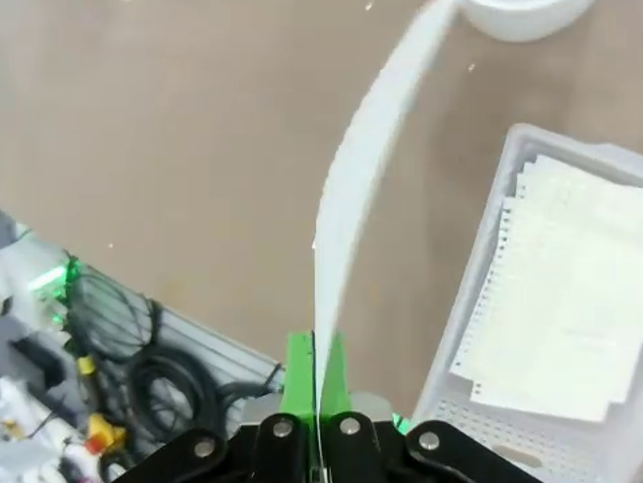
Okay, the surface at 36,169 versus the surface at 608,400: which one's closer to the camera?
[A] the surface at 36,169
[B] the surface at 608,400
[B]
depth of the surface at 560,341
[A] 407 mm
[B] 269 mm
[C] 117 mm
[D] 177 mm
[A]
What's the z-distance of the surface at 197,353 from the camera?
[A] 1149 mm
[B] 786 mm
[B]
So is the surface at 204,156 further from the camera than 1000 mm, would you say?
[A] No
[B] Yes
[A]
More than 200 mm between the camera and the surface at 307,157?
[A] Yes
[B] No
[A]
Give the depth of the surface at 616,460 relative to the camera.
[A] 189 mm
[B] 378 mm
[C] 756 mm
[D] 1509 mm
[B]
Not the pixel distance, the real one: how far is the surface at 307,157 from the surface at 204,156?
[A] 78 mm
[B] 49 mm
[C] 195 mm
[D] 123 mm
[D]
